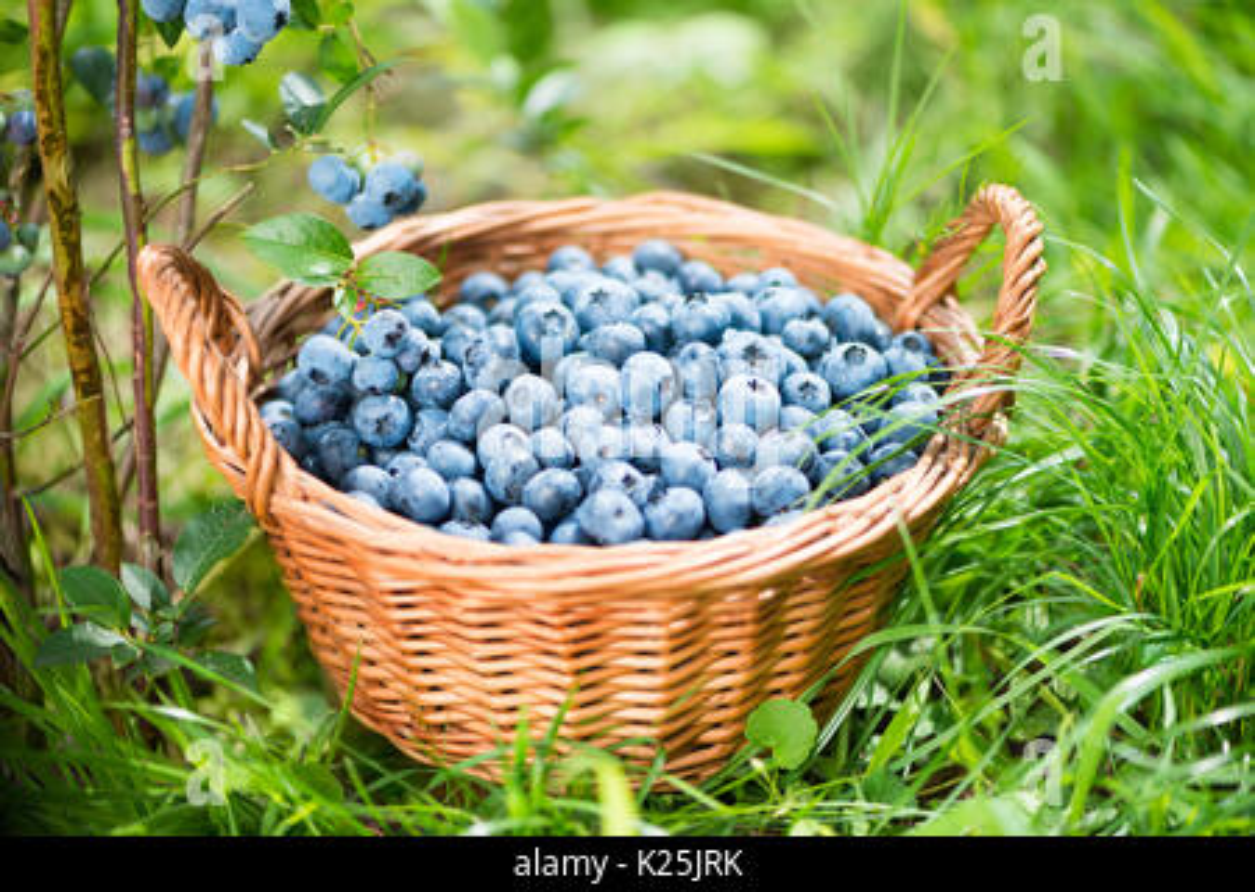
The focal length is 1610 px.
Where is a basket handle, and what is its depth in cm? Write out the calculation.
Location: (216, 363)
Opposite edges: (163, 246), (269, 514)
Size in pixels = sqrt((269 - 163)^2 + (514 - 246)^2) = 288 px
True size: about 7.3 cm
Depth = focal length * true size / size in pixels = 1610 * 7.3 / 288 = 40.8 cm
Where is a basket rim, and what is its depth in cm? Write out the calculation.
Location: (656, 550)
Opposite edges: (204, 427), (1002, 416)
Size in pixels = sqrt((1002 - 204)^2 + (427 - 416)^2) = 798 px
True size: about 20.0 cm
Depth = focal length * true size / size in pixels = 1610 * 20.0 / 798 = 40.4 cm
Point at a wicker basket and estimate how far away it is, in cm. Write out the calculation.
Location: (634, 597)
Opposite edges: (274, 547), (1002, 439)
Size in pixels = sqrt((1002 - 274)^2 + (547 - 439)^2) = 736 px
True size: about 19.0 cm
Depth = focal length * true size / size in pixels = 1610 * 19.0 / 736 = 41.6 cm
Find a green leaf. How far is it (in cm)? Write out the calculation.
Location: (302, 249)
Opposite edges: (246, 232), (352, 263)
Size in pixels = sqrt((352 - 246)^2 + (263 - 232)^2) = 110 px
True size: about 3.0 cm
Depth = focal length * true size / size in pixels = 1610 * 3.0 / 110 = 43.9 cm
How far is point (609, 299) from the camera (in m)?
0.479
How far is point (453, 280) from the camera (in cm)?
54.7
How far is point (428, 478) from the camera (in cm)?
43.1
